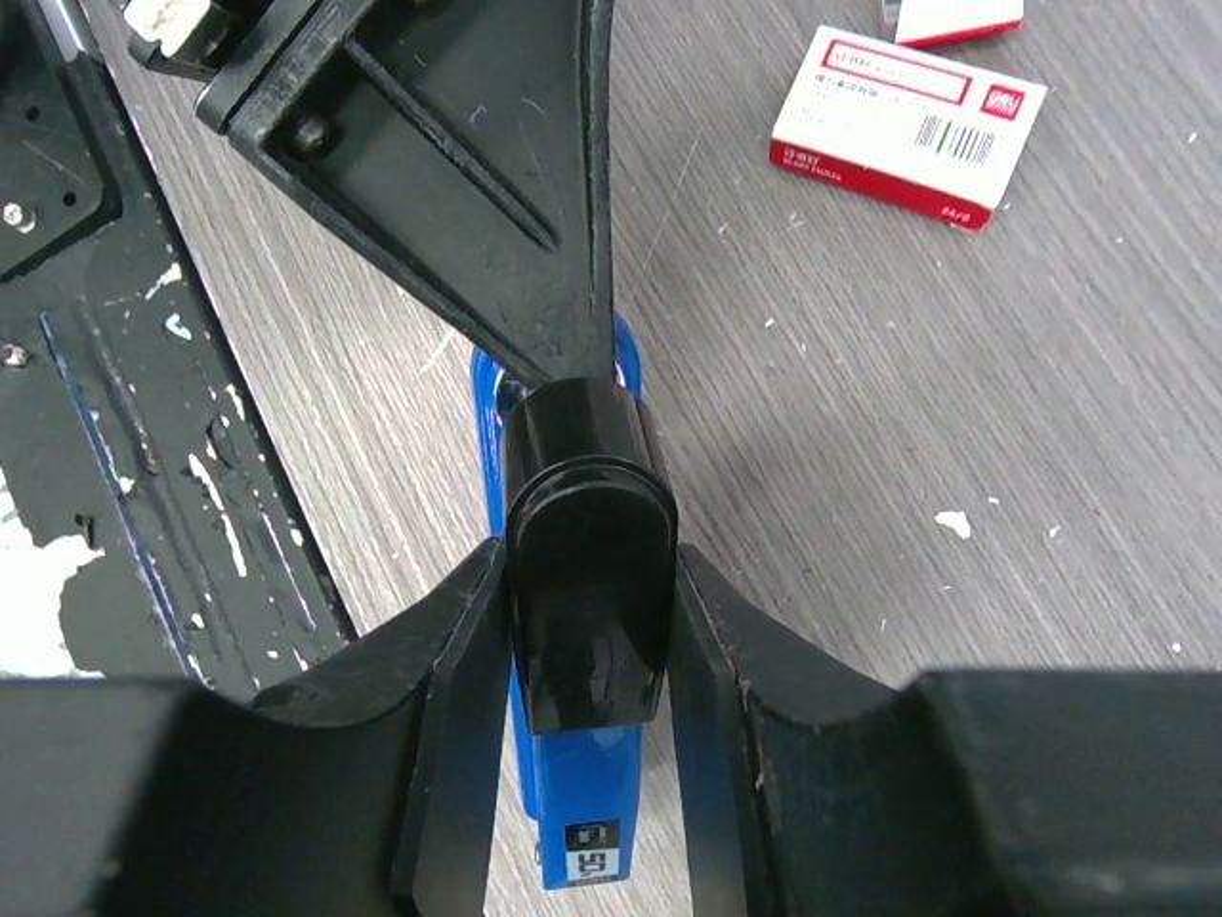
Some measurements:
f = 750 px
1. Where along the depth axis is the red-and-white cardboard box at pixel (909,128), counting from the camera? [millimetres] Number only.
216
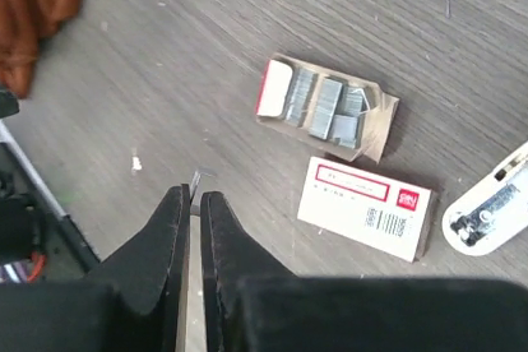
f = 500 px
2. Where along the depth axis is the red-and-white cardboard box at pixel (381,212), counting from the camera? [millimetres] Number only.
260
